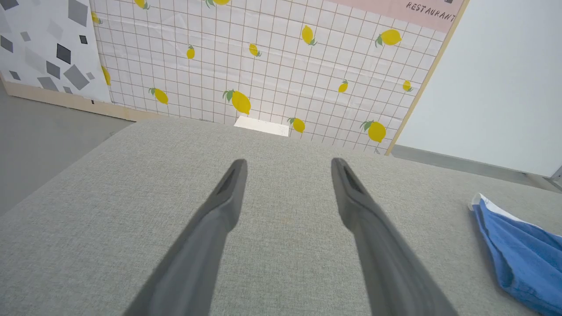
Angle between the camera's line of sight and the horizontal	33°
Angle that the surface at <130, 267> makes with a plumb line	90°
